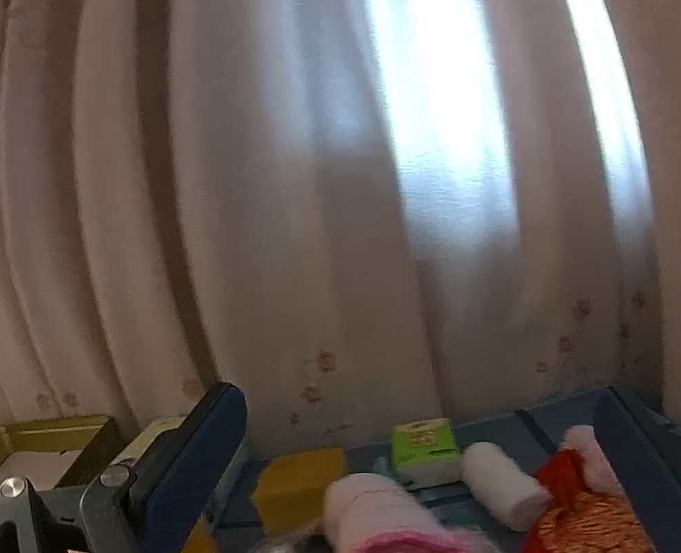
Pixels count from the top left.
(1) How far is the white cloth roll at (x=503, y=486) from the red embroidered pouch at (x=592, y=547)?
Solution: roughly 3.3 in
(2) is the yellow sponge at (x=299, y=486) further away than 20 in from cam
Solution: no
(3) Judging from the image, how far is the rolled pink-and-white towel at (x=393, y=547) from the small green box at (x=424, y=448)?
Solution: roughly 6.1 in
